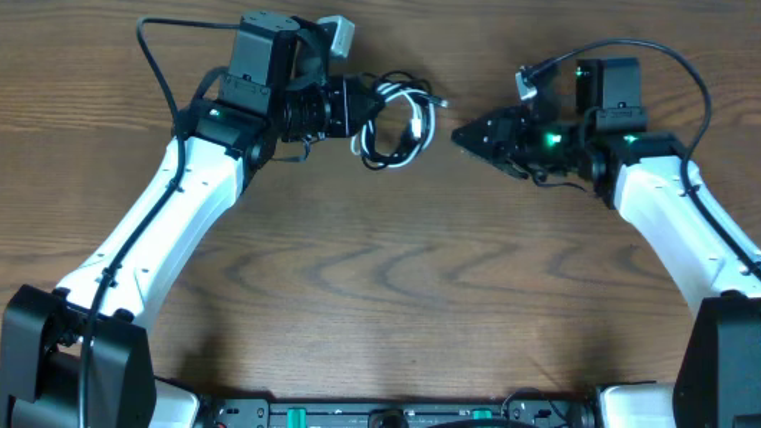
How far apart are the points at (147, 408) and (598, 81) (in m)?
0.521
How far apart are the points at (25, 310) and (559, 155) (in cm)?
54.3
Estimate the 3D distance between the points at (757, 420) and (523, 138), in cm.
37.5
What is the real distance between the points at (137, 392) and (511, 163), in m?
0.476
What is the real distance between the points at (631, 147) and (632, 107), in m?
0.070
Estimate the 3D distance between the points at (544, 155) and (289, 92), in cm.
29.3
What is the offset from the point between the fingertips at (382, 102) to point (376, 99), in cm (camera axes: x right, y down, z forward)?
-0.8, -0.2, -1.7
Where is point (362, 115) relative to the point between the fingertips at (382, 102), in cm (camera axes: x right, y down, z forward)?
-2.5, 1.8, -2.9
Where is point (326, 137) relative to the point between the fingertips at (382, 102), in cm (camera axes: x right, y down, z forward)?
-6.6, 4.4, -6.7
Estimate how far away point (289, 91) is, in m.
0.665
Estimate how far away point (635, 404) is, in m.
0.610
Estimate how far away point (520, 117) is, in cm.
73.3
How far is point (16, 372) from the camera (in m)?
0.435
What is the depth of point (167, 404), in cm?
61.0
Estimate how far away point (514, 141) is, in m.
0.728
